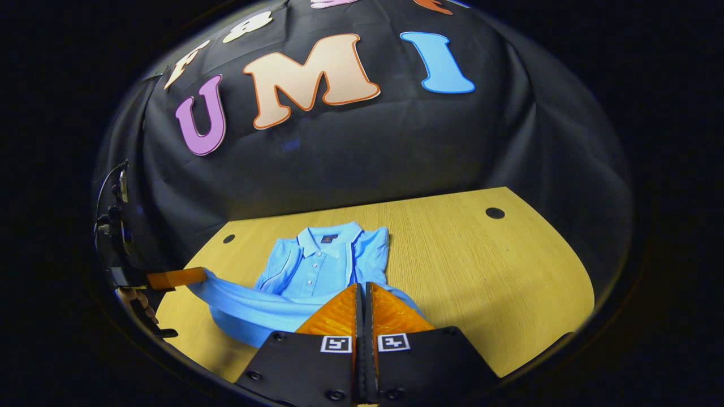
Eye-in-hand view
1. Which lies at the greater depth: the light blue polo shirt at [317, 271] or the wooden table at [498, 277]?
light blue polo shirt
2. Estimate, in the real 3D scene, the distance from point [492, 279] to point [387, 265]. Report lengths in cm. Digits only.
20.3
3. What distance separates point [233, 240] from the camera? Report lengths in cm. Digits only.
48.9
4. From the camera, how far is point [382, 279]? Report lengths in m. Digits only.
0.286
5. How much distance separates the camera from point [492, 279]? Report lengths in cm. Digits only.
23.2
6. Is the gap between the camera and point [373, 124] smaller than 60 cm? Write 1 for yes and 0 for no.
1
